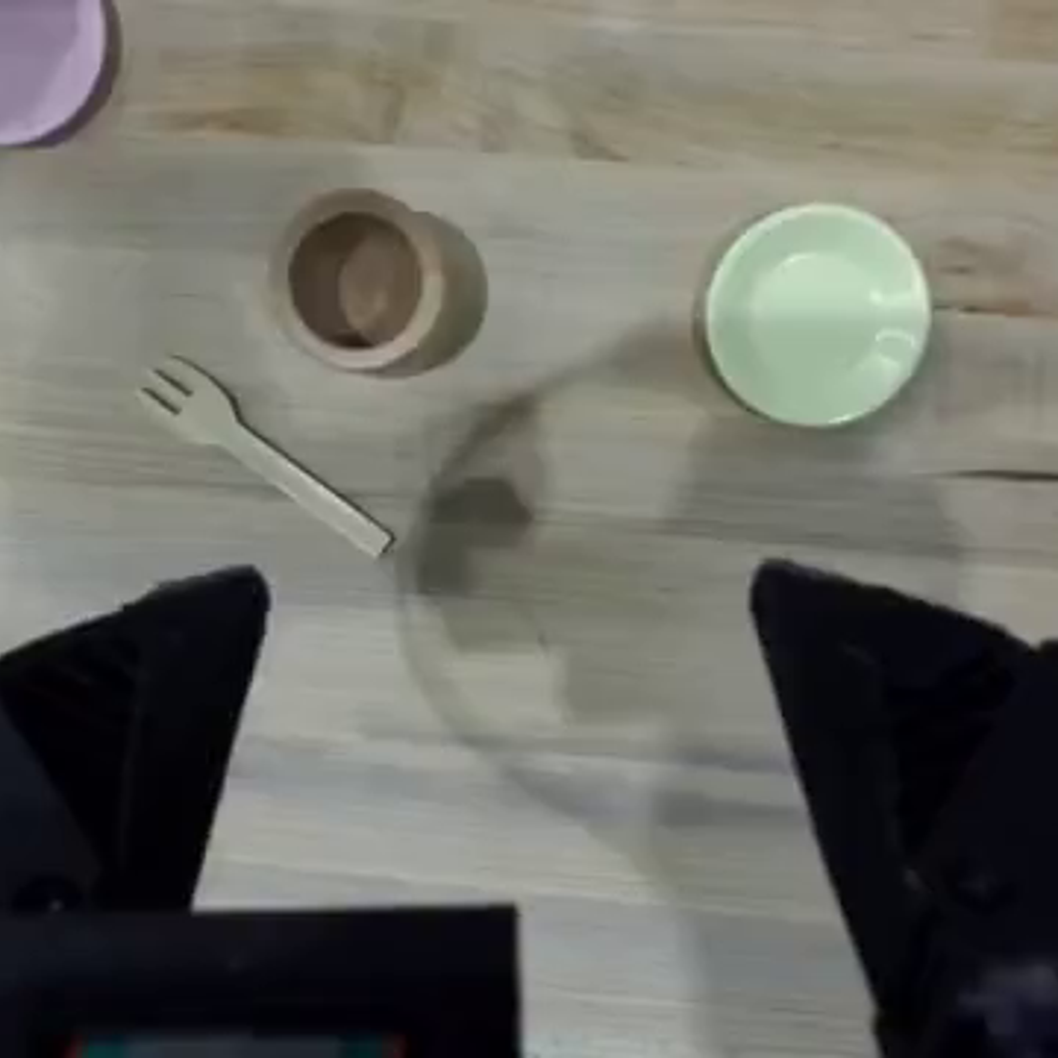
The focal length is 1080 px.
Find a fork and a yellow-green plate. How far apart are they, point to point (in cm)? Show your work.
Fork: at (268, 468), depth ≈ 41.2 cm
Yellow-green plate: at (815, 310), depth ≈ 39.3 cm
Offset across the image ≈ 21.2 cm
Depth offset = 41.2 - 39.3 = 1.9 cm
Total distance = √(offset across the image² + depth offset²) = √(21.2² + 1.9²) = 21.3 cm
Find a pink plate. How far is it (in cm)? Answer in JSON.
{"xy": [4, 60], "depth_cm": 40.0}
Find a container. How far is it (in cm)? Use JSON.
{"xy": [365, 280], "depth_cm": 39.4}
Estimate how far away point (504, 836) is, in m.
0.423
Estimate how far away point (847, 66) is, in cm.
39.1
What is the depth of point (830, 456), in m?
0.404
